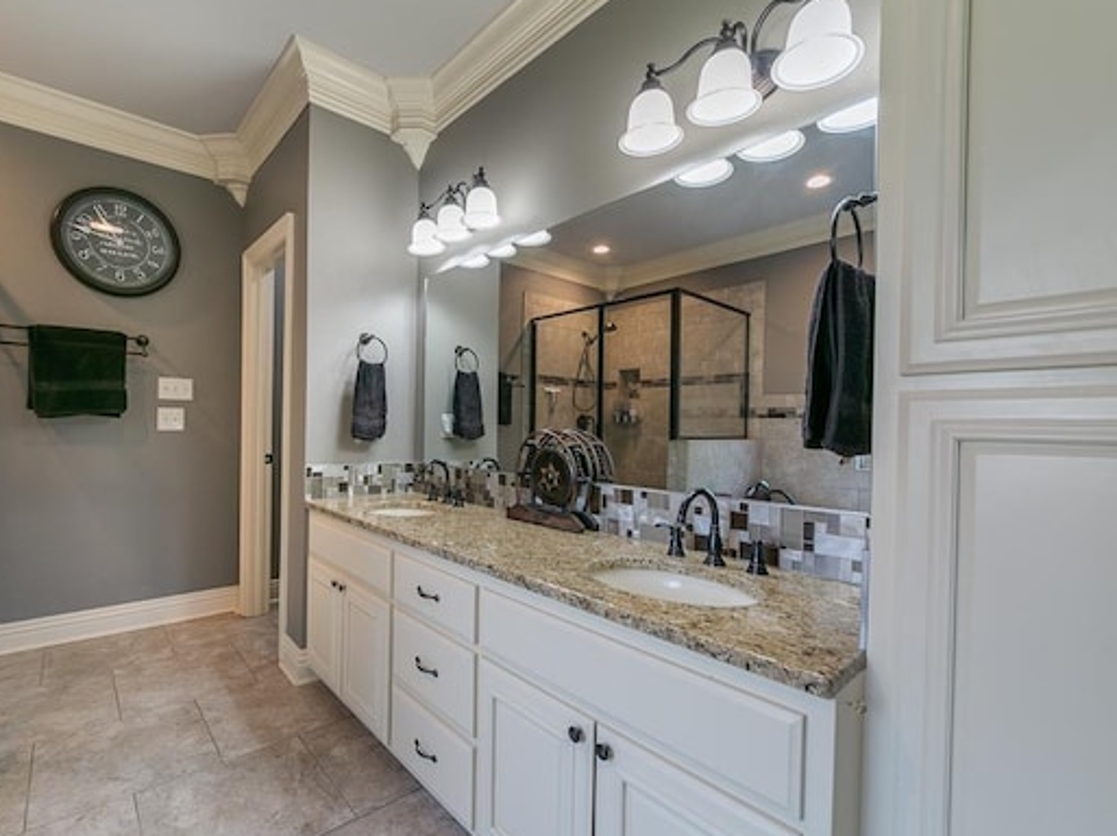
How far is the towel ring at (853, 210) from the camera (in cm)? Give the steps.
Edge pixels: (873, 192), (857, 267)
Actual size ≈ 14.3 cm
Size in the image = √((873 - 857)² + (267 - 192)²) = 77 px
Focal length ≈ 530 px
Distance = focal length × actual size / size in the image = 530 × 14.3 / 77 = 98.4 cm
